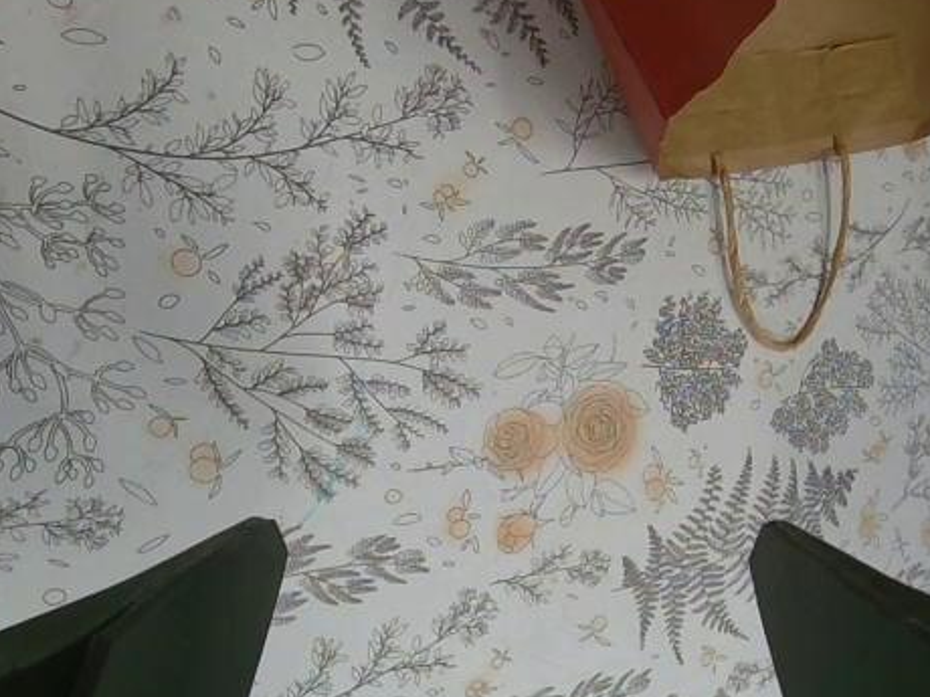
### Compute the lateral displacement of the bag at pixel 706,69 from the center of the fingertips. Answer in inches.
2.0 right

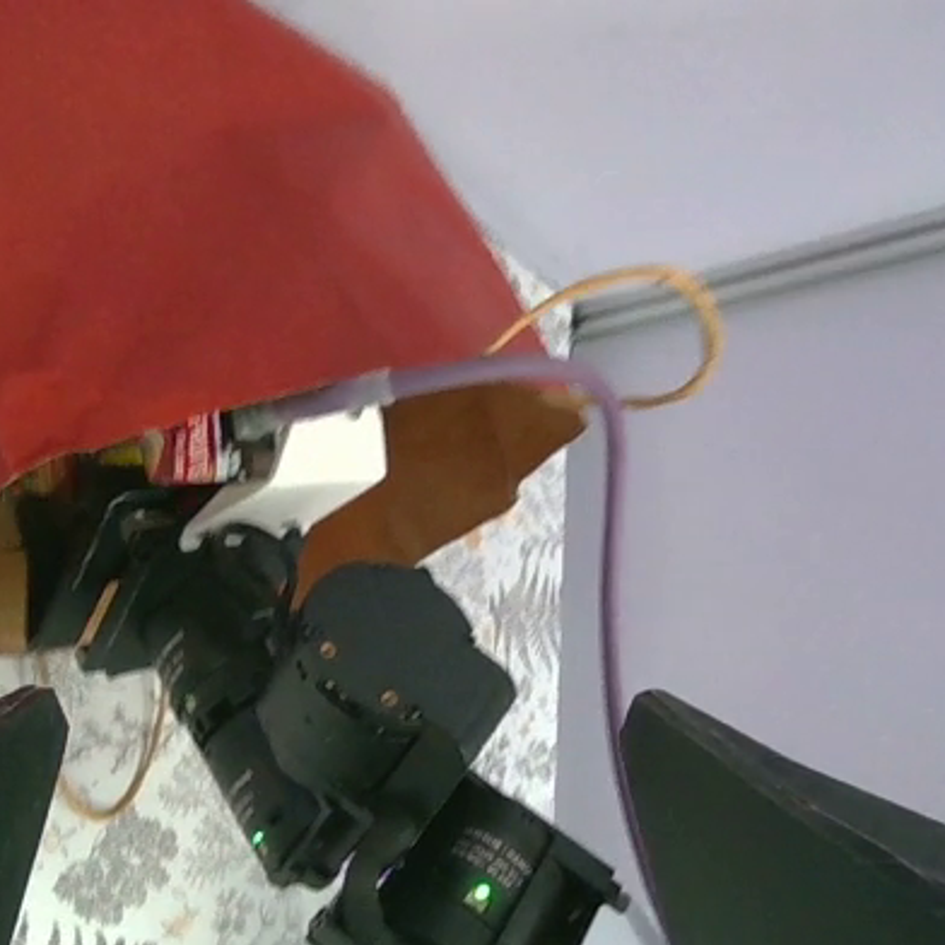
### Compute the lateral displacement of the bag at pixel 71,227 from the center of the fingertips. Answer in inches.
3.3 left

